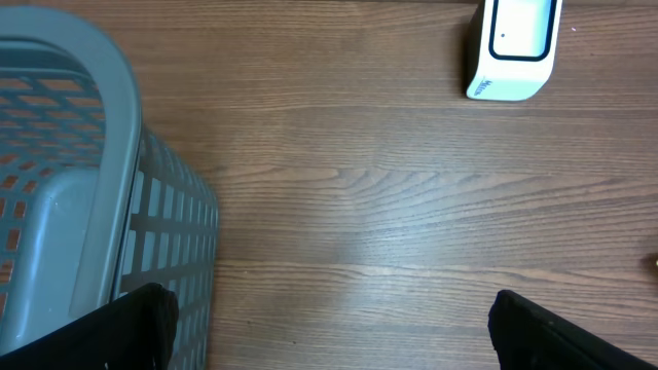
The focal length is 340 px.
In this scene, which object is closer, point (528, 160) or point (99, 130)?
point (99, 130)

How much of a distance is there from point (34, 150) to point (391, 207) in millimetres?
403

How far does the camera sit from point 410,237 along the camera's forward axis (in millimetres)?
423

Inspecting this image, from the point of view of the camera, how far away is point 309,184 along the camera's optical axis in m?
0.437

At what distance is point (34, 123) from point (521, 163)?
528mm

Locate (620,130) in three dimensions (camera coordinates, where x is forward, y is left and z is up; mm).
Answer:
(445, -390, 76)

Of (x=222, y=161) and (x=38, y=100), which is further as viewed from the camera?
(x=222, y=161)

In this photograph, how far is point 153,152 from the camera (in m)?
0.215

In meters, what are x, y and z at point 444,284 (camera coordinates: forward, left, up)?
(0.412, -0.141, -0.121)

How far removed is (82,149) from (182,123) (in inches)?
5.10

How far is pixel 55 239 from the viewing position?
1.361 ft

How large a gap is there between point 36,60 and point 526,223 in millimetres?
494

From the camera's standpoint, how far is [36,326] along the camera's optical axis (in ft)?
1.298

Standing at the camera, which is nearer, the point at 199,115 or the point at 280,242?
the point at 280,242

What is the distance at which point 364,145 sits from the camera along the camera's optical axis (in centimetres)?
44.6

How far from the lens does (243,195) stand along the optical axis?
1.430ft

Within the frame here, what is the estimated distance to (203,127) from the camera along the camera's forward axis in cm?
45.4
